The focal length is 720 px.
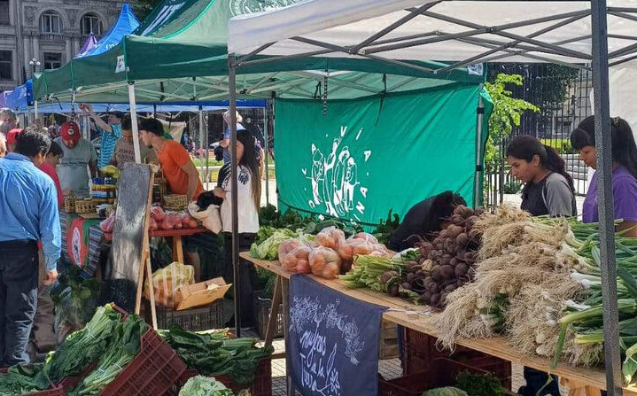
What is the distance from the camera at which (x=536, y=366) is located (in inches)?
110

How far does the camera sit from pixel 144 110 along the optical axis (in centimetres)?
1853

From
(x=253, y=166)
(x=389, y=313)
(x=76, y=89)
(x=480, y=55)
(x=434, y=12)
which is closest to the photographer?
(x=389, y=313)

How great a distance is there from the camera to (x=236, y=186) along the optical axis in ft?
18.3

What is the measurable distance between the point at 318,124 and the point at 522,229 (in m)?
7.80

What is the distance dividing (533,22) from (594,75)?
1.91m

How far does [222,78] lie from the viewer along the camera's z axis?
8.93 metres

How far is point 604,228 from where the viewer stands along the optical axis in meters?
2.67

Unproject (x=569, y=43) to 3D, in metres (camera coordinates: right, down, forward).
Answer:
(2.01, -1.24, 5.74)

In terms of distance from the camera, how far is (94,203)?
26.5 feet

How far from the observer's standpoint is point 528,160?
189 inches

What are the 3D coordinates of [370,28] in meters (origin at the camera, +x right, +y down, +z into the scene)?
(0.39, -1.25, 5.31)

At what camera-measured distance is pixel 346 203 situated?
10212 mm

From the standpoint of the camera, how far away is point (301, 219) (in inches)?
333

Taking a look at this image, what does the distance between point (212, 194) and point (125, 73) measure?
1.49m

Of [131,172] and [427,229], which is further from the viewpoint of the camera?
[131,172]

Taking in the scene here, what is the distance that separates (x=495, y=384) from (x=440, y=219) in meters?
1.34

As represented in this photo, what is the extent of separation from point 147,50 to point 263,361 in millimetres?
2960

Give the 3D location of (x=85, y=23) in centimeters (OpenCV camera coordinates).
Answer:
(-1726, -1293, 5298)

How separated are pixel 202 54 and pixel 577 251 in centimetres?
423

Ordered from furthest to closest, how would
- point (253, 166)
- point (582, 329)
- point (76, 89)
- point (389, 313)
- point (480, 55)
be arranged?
point (76, 89), point (253, 166), point (480, 55), point (389, 313), point (582, 329)

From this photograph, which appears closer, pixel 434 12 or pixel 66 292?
pixel 434 12

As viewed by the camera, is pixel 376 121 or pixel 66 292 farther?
pixel 376 121
